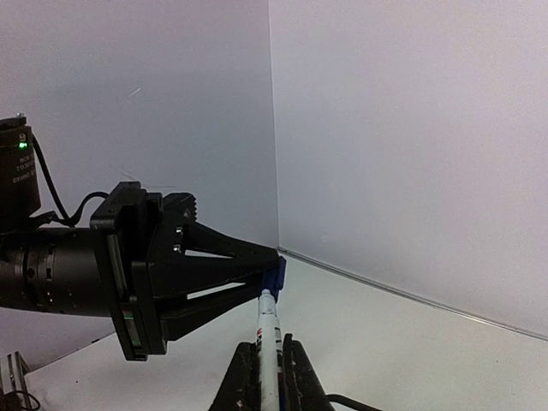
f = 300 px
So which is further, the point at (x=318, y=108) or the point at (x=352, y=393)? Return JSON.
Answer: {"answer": "point at (x=318, y=108)"}
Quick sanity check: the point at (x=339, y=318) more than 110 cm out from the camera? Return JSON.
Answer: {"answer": false}
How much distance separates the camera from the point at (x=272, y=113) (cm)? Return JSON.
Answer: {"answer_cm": 77.7}
